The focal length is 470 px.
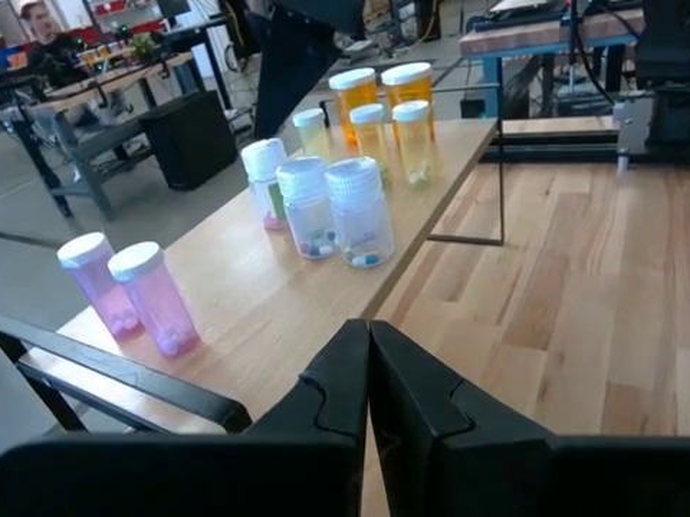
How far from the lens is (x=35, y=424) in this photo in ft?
5.249

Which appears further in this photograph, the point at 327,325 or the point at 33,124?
the point at 33,124

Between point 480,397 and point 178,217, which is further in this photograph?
point 178,217

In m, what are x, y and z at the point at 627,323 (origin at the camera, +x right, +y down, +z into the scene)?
(0.237, 0.055, 0.394)

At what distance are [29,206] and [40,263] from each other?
122.4 cm

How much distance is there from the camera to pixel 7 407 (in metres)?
1.708

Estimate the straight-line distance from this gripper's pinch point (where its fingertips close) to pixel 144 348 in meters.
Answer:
0.203

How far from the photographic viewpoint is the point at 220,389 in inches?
8.93

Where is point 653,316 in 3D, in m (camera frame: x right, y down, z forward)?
(0.258, 0.049, 0.394)

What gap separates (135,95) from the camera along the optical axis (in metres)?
3.554

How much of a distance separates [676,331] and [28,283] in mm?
2925

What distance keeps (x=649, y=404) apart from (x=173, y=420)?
0.317 m

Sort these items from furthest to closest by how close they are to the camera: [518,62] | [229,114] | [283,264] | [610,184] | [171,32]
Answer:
[229,114], [171,32], [518,62], [610,184], [283,264]

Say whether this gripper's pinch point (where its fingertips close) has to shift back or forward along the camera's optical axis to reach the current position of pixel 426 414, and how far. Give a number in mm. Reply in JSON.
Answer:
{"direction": "back", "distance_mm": 45}

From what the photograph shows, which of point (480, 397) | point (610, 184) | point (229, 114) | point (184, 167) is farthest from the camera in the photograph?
point (229, 114)

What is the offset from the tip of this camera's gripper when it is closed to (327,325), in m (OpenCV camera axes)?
(-0.017, 0.016, 0.141)

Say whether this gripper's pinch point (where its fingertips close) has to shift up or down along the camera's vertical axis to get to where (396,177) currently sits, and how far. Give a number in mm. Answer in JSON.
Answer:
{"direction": "up", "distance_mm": 86}

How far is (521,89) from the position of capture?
1.988 meters

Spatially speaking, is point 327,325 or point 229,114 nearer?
point 327,325

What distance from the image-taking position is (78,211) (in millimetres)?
3280

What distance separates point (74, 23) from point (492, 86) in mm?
3464

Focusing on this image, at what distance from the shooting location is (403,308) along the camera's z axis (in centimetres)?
47.5

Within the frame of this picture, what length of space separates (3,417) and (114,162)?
2.099 meters

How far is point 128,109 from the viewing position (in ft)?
10.860

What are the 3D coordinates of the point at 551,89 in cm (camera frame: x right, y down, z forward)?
(100.7, -82.5, 229.6)

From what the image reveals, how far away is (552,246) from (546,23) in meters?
1.230

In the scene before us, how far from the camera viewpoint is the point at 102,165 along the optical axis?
3.253 metres
